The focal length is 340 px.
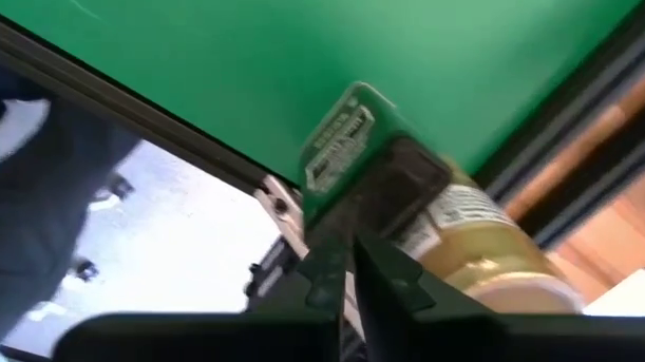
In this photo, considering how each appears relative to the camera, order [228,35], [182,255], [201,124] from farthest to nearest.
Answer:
[182,255]
[201,124]
[228,35]

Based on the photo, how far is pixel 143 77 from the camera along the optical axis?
0.181 m

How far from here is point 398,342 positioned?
0.068 meters

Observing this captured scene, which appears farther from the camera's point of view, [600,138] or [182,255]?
[182,255]

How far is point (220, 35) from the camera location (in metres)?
0.174

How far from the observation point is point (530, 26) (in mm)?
184

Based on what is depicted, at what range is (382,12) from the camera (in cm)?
17.5

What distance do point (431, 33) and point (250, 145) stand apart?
0.387ft

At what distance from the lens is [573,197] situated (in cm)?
22.6

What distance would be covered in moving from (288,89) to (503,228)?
127 millimetres

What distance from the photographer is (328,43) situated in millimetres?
180

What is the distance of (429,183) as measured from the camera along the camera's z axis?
0.136 m

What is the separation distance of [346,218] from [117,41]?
5.73 inches

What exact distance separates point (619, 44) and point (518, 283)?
15.6 centimetres

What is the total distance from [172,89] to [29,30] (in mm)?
70

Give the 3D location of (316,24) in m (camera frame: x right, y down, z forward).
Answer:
(-0.003, -0.080, 0.175)

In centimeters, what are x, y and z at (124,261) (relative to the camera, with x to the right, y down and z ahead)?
(-57.4, 23.2, 98.0)

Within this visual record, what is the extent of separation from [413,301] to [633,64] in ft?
0.702

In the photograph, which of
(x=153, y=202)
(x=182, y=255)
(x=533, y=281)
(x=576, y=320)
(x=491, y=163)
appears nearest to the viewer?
(x=576, y=320)

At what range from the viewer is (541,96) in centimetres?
20.4

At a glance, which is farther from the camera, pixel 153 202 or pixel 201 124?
pixel 153 202

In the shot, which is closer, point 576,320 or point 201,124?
point 576,320

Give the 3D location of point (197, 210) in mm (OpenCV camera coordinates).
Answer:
(-330, 78, 903)
